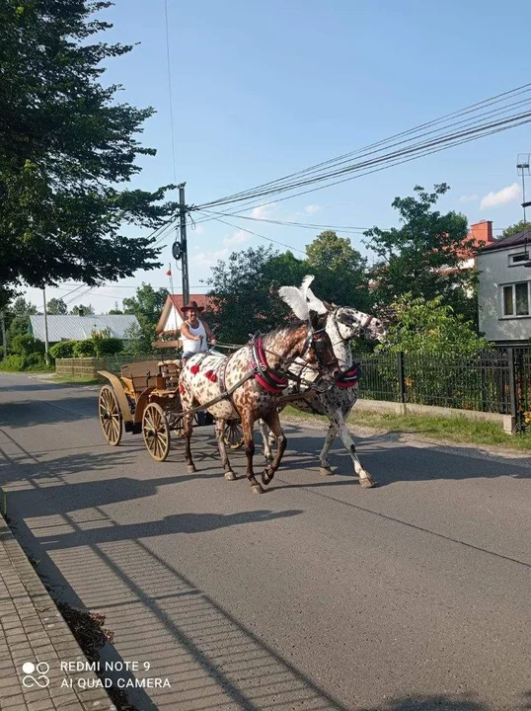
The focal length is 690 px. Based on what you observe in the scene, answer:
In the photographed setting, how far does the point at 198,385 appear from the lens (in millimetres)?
9922

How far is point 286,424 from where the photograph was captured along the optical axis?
1623 cm

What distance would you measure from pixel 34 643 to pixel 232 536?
9.61ft

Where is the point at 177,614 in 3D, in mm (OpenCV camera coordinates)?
(-653, 1916, 5117)

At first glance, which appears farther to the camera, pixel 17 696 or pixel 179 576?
pixel 179 576

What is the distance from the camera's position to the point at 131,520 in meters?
7.72

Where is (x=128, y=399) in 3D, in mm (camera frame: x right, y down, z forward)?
(-2573, 827, 13023)

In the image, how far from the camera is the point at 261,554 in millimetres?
6355

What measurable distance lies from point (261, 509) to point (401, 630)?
341 cm

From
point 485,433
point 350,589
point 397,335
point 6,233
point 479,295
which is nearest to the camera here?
point 350,589

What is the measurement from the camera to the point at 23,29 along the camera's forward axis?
68.2 feet

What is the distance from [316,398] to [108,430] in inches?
217

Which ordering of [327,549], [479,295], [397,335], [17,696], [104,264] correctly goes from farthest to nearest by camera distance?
[479,295] → [104,264] → [397,335] → [327,549] → [17,696]

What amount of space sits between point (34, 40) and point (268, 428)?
1811cm

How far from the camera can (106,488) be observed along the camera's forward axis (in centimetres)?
943

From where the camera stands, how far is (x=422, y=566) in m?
5.83

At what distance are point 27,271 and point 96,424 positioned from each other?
9262 mm

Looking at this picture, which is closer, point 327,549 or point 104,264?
point 327,549

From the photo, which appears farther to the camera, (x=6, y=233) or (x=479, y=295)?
(x=479, y=295)

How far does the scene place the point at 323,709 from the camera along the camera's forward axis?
3.74 metres

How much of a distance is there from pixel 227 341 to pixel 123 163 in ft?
24.7

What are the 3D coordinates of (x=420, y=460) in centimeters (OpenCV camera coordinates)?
(238, 161, 1060)

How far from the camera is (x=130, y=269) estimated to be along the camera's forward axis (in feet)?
83.3
